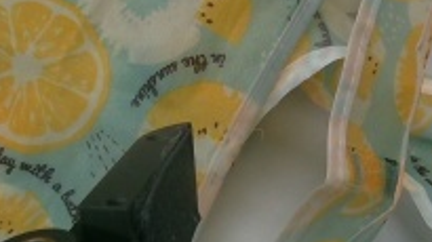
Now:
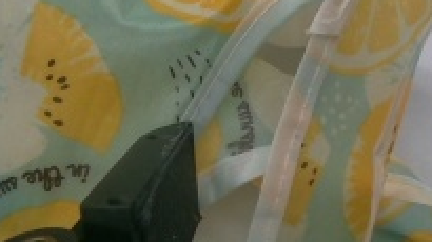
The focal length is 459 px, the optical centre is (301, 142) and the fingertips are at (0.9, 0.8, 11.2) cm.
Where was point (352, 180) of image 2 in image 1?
[399, 78]
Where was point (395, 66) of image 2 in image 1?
out of view
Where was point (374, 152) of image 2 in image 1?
[413, 59]
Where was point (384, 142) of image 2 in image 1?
[420, 53]
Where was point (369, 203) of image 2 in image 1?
[412, 97]
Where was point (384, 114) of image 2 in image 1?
[420, 32]
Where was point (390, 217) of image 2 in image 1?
[425, 126]
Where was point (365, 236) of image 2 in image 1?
[408, 122]
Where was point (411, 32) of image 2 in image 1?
out of view
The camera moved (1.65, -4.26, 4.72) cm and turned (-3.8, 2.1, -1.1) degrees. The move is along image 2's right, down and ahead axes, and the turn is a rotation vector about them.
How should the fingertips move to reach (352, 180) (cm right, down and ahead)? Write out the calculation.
In image 1: (399, 78)
Lens distortion: small
Without the rotation = (399, 78) rotated by (3.8, -2.1, 1.1) degrees = (384, 49)
Parallax in y = 49 - 180 = -131 px
Pixels from centre = 49 - 142 = -93 px
Depth = (focal length * move down - pixels from centre * move ahead) / parallax = (459 * (-4.26) - (-93) * 4.72) / (-131) = (-1955.34 - (-438.96)) / (-131) = -1516.38 / (-131) = 11.6 cm
Right of the camera = (x - centre x) * depth / focal length = (352 - 301) * 11.6 / 459 = 1.3 cm
Down from the camera = (y - centre y) * depth / focal length = (180 - 142) * 11.6 / 459 = 1.0 cm
Offset = (right, down, depth) - fingertips = (1.3, 1.0, 11.6) - (0.9, 0.8, 11.2) = (0.4, 0.2, 0.4) cm
Between the fingers? yes
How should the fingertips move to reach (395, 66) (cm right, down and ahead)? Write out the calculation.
In image 1: out of view, so can't triangulate
Estimated depth ~ 11.8 cm
Right of the camera = (x - centre x) * depth / focal length = (395 - 301) * 11.8 / 459 = 2.4 cm
Down from the camera = (y - centre y) * depth / focal length = (66 - 142) * 11.8 / 459 = -2.0 cm
Offset = (right, down, depth) - fingertips = (2.4, -2.0, 11.8) - (0.9, 0.8, 11.2) = (1.5, -2.8, 0.6) cm
Between the fingers? no
